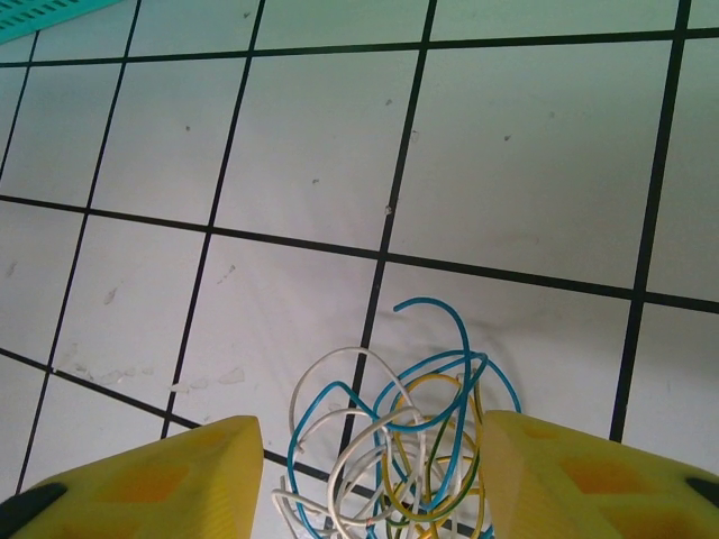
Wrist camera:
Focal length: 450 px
What is the forward (approach-axis) distance from the jaw tips to the teal basket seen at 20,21?
=> 278 mm
The gripper needs to line up with the teal basket; what side-to-side move does that take?
=> left 235 mm
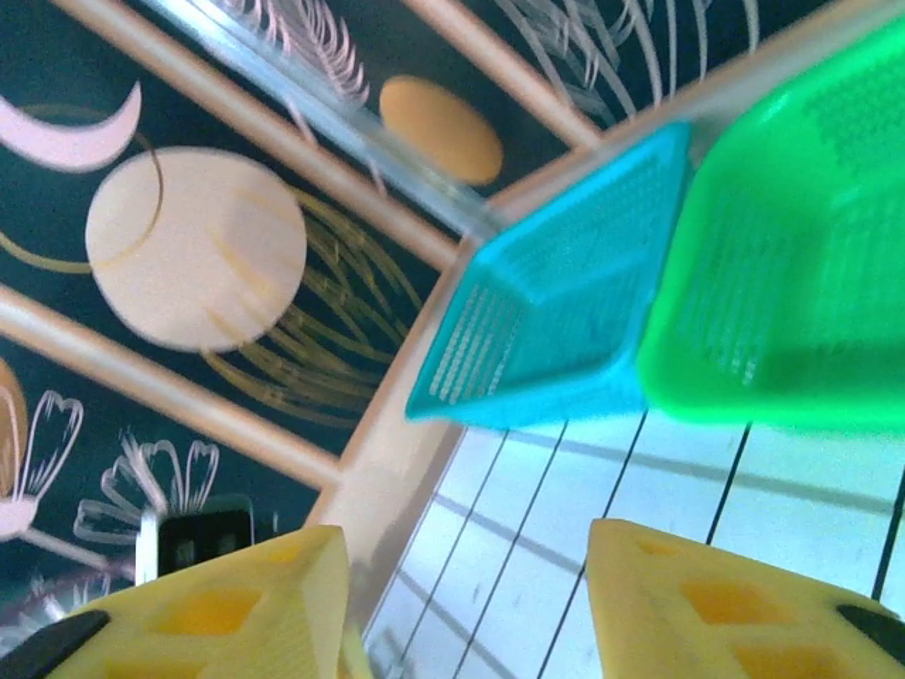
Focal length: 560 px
What is the forward (approach-axis) distance from the jaw tips to the green basket seen at 778,318?
=> 293 mm
The gripper needs to line up with the green basket seen at 778,318; what side-to-side move does that take?
=> right 228 mm
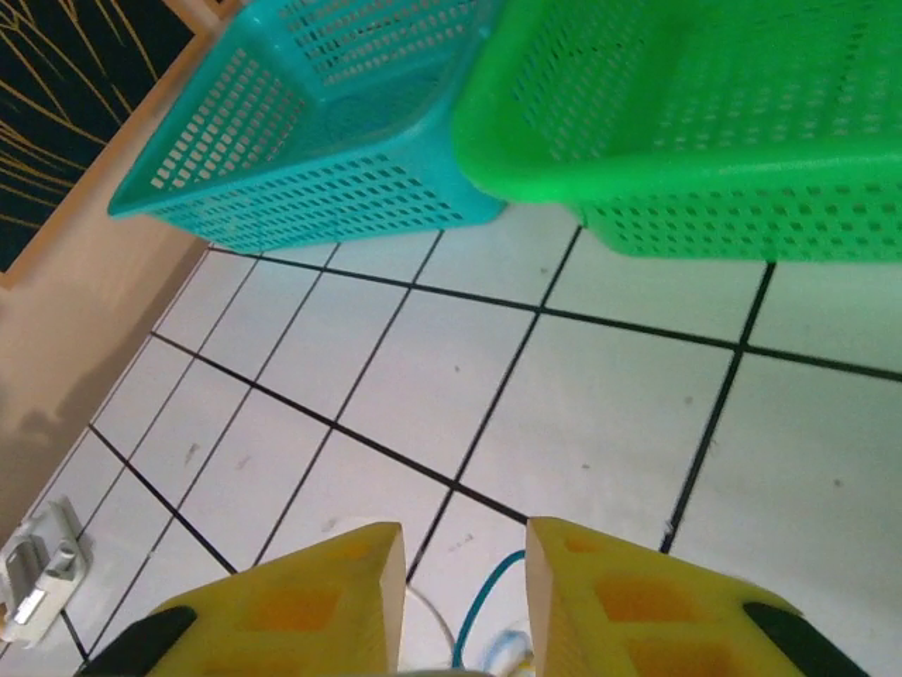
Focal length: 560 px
What is the forward (approach-axis) distance from the jaw tips to the green basket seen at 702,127?
=> 241 mm
The gripper needs to line up with the green basket; what side-to-side move does that take?
=> right 129 mm
